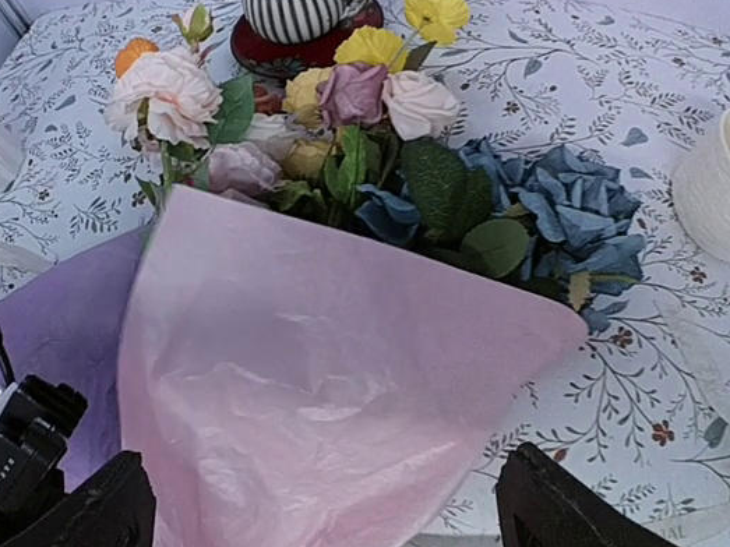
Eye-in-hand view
| alignment offset from the gripper axis to the cream mug @ <718, 182> | 28.1 cm to the right, 1.3 cm up |
| TCP centering move for the dark red coaster @ <263, 56> | 5.5 cm to the left, 5.6 cm up |
| the cream mug @ <718, 182> forward separation from the fingertips along the approach axis | 18.0 cm |
